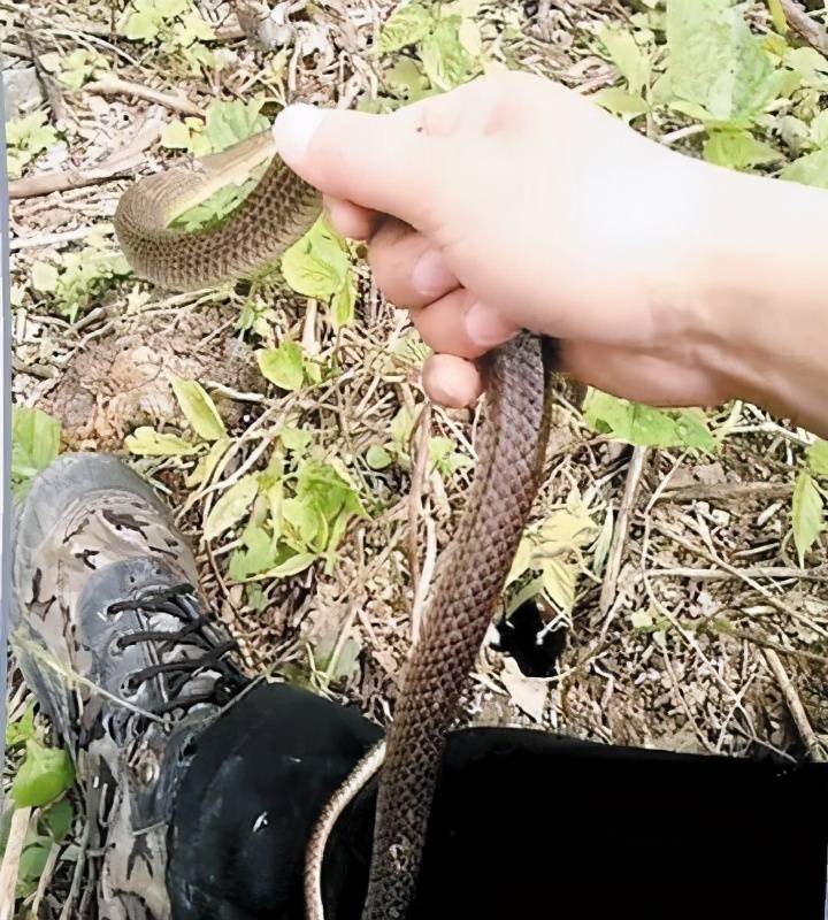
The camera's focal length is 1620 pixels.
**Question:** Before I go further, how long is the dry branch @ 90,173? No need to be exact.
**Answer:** 11 centimetres

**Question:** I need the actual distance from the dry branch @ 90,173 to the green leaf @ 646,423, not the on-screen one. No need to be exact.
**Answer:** 41 centimetres

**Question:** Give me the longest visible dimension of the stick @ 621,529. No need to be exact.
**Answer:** 11 centimetres

